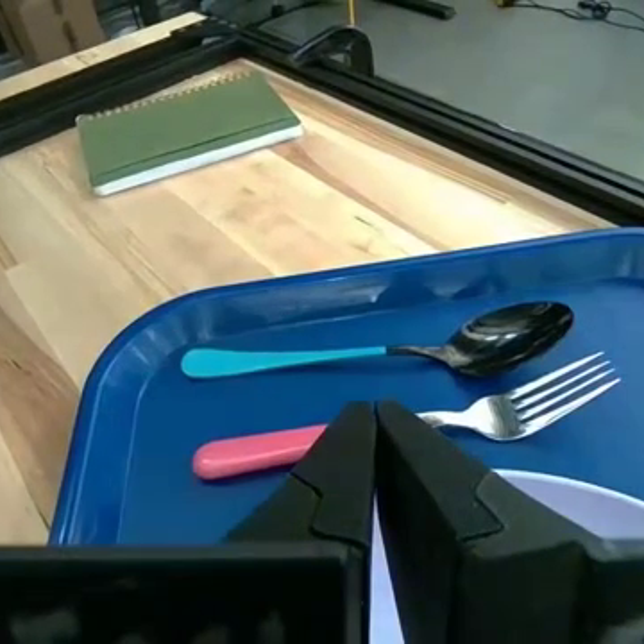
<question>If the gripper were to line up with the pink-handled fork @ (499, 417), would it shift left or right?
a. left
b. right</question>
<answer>b</answer>
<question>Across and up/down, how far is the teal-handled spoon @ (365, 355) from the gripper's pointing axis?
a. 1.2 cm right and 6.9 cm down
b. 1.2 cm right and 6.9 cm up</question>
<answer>a</answer>
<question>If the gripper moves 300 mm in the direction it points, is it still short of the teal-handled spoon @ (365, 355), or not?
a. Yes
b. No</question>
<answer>b</answer>
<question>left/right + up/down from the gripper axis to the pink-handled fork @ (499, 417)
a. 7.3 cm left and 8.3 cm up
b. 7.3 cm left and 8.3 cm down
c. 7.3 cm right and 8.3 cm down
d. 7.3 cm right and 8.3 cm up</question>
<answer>c</answer>
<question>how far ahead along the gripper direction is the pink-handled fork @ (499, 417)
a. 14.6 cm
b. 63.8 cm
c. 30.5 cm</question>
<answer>a</answer>
